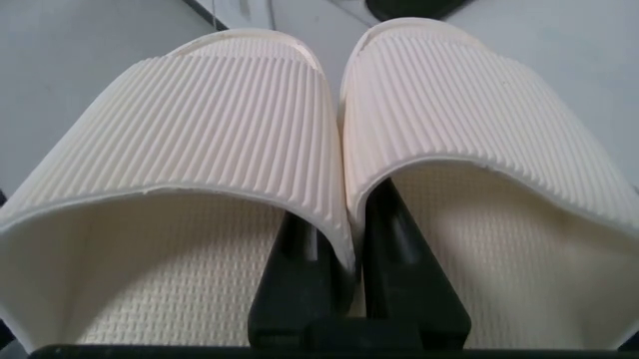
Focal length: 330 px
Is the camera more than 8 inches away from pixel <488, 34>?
yes

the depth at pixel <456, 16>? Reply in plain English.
That's 13 inches.

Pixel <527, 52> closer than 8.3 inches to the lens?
no

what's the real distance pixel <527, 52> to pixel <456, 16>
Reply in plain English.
Just about 3 inches.

